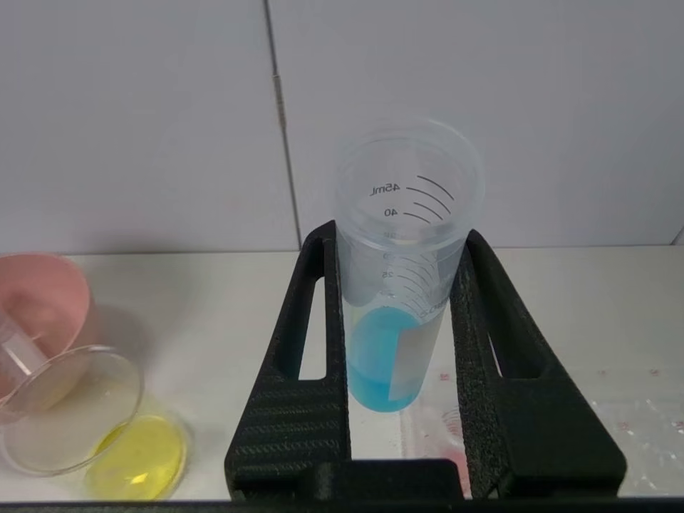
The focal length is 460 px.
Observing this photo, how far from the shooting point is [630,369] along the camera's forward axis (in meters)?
0.40

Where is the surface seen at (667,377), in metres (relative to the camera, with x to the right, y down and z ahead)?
(0.283, 0.106, 0.388)

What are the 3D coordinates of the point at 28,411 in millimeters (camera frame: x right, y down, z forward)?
(-234, 116, 348)

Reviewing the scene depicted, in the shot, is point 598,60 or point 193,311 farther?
point 193,311

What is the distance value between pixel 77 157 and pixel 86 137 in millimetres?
27

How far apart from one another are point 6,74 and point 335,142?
253 millimetres

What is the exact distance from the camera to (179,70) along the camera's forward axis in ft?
1.13

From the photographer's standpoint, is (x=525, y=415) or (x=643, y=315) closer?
(x=525, y=415)

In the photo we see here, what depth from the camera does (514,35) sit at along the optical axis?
320mm

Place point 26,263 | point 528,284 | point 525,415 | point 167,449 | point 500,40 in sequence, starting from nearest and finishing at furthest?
point 525,415, point 500,40, point 167,449, point 26,263, point 528,284

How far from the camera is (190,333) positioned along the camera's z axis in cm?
43.8

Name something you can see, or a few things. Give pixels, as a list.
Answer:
- beaker (73, 410)

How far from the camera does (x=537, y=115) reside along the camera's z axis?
0.37 m

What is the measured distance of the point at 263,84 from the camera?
35.1 cm

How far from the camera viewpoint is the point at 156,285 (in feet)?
1.56

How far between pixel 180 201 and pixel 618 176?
16.19 inches

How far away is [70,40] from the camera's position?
32.8 centimetres

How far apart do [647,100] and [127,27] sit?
0.40 metres
